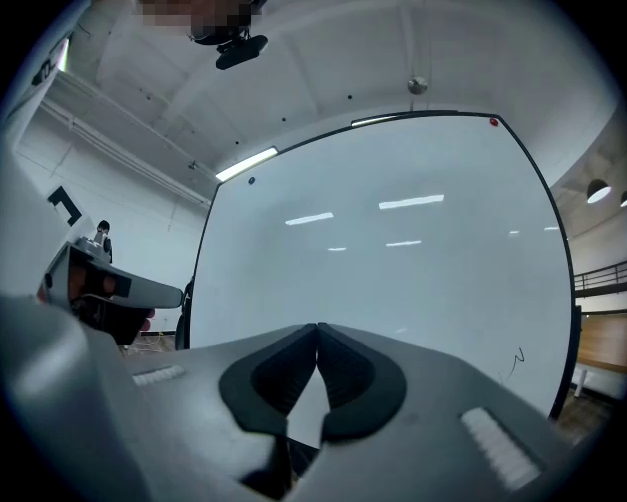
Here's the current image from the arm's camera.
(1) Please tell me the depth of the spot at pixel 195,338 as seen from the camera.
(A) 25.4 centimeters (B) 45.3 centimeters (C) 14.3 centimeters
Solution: B
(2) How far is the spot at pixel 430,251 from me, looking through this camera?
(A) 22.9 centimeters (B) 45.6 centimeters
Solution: A
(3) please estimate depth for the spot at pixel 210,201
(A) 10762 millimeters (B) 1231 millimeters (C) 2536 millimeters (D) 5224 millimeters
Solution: C
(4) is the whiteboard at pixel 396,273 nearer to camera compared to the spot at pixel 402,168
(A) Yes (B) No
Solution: A
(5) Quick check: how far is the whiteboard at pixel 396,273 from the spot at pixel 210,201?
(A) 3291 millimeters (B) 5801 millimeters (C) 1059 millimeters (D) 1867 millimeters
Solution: A
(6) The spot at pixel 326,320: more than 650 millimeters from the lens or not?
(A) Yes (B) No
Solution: B
